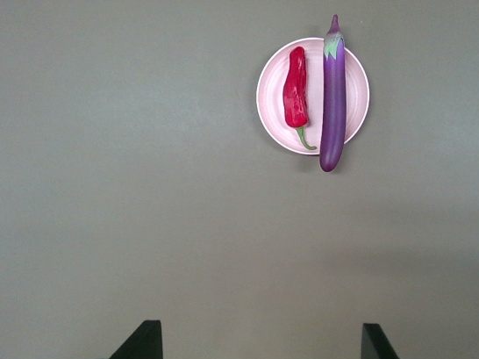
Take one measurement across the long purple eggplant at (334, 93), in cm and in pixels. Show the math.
True span ≈ 3.6 cm
Edge pixels: (323, 93), (345, 94)
Apparent span = sqrt((345 - 323)^2 + (94 - 93)^2) = 22 px
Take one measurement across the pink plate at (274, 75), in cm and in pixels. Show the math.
True span ≈ 18.1 cm
Edge pixels: (288, 149), (290, 43)
Apparent span = sqrt((290 - 288)^2 + (149 - 43)^2) = 106 px
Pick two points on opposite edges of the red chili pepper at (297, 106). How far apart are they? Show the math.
True span ≈ 15.3 cm
Edge pixels: (291, 53), (302, 142)
Apparent span = sqrt((302 - 291)^2 + (142 - 53)^2) = 90 px
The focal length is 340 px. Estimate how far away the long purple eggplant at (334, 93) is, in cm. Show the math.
Depth = focal length * true span / apparent span = 340 * 3.6 / 22 = 55.6 cm
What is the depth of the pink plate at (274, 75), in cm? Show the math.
Depth = focal length * true span / apparent span = 340 * 18.1 / 106 = 58.1 cm
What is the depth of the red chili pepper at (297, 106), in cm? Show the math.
Depth = focal length * true span / apparent span = 340 * 15.3 / 90 = 57.8 cm
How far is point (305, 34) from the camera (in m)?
0.604
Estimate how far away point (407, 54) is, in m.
0.603
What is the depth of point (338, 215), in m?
0.659
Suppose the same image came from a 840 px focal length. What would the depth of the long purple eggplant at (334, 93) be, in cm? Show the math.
Depth = focal length * true span / apparent span = 840 * 3.6 / 22 = 137.5 cm
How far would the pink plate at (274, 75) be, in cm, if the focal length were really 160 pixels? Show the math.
Depth = focal length * true span / apparent span = 160 * 18.1 / 106 = 27.3 cm
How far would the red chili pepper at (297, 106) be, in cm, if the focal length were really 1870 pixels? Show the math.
Depth = focal length * true span / apparent span = 1870 * 15.3 / 90 = 317.9 cm
